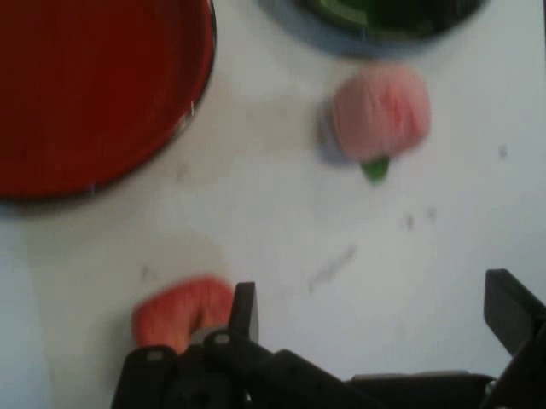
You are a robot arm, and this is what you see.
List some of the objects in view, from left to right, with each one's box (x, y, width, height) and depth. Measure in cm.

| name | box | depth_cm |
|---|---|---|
| red plate | [0, 0, 215, 199] | 37.8 |
| pink peach toy | [332, 62, 99, 119] | 36.4 |

